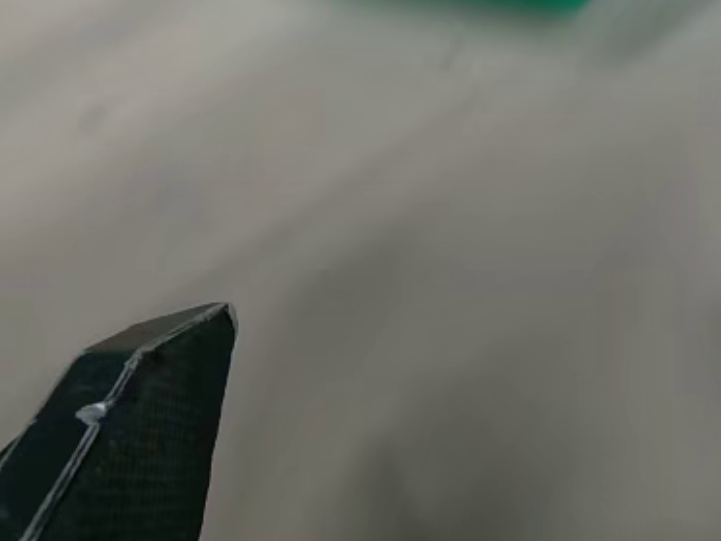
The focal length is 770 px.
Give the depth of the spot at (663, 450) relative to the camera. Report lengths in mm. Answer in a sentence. Looking through the camera, the spot at (663, 450) is about 101 mm away.
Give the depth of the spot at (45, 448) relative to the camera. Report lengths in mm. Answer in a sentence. Looking through the camera, the spot at (45, 448) is about 67 mm away.
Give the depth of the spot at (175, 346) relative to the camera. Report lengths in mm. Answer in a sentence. Looking through the camera, the spot at (175, 346) is about 84 mm away.
